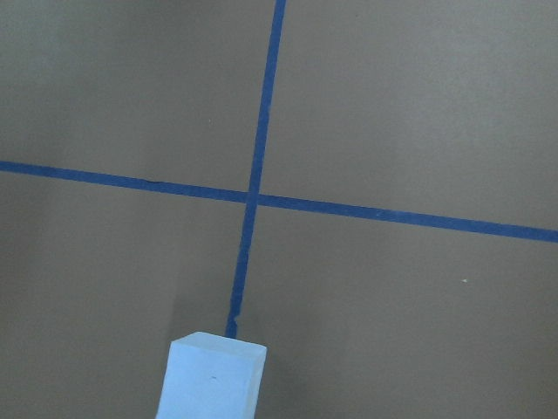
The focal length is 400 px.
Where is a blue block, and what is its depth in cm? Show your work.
Pixel: (214, 371)
Opposite edges: (165, 372), (258, 390)
Apparent size = sqrt((258 - 165)**2 + (390 - 372)**2) = 95 px
Physical size ~ 6.4 cm
Depth = focal length * physical size / apparent size = 400 * 6.4 / 95 = 26.9 cm
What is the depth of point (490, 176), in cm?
33.4
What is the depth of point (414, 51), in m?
0.362
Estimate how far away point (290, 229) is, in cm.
34.6
